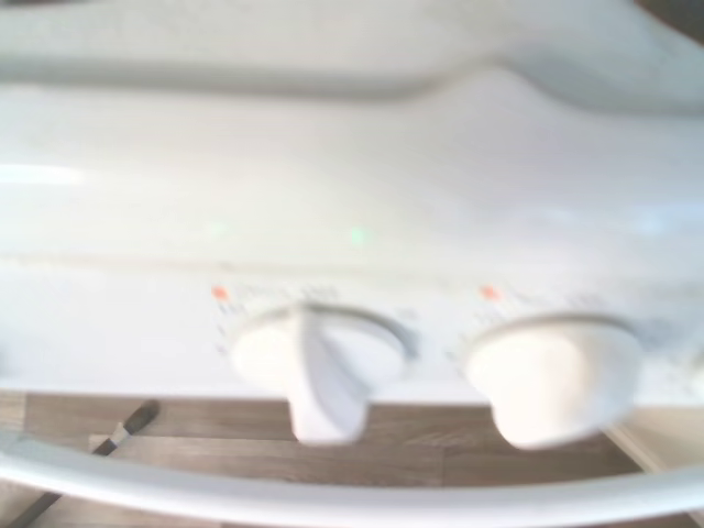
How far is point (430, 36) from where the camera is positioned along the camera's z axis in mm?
153

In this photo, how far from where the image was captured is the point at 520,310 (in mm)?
178

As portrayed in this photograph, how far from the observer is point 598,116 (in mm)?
144

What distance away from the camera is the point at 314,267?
0.160 metres

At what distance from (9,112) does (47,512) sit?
1076mm

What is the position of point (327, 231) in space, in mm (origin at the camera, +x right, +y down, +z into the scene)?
(-8, -8, 149)

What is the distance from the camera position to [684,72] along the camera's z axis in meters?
0.156

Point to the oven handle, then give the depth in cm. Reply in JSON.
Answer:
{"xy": [331, 488], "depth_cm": 28.5}

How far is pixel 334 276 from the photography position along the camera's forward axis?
16.4 cm

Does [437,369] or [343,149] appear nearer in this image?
[343,149]

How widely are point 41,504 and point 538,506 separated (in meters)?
0.957

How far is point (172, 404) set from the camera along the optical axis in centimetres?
106.1

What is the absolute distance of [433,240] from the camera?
0.495ft

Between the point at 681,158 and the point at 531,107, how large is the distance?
0.034 m

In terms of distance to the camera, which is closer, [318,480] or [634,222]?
[634,222]

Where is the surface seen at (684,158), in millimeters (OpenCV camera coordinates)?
(69, -23, 143)

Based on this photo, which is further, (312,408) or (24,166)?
(312,408)

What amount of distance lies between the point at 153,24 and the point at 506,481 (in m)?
1.053
